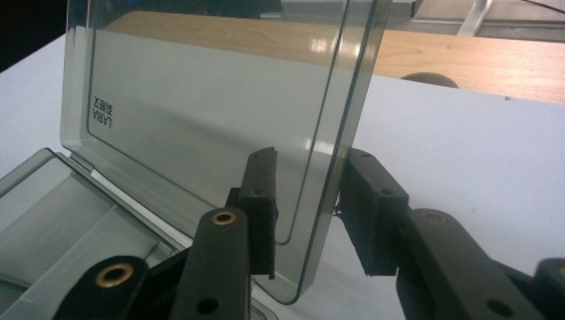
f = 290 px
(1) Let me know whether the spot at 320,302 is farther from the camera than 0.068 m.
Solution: Yes
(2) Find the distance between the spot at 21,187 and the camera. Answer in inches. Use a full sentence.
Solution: The spot at 21,187 lies at roughly 7.4 in from the camera.
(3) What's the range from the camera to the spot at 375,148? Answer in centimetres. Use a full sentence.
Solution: The depth of the spot at 375,148 is 18.0 cm.
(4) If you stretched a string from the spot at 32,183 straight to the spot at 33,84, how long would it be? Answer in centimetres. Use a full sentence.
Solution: In the real scene, the spot at 32,183 and the spot at 33,84 are separated by 25.8 cm, point to point.
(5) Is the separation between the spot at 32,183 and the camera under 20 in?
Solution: Yes
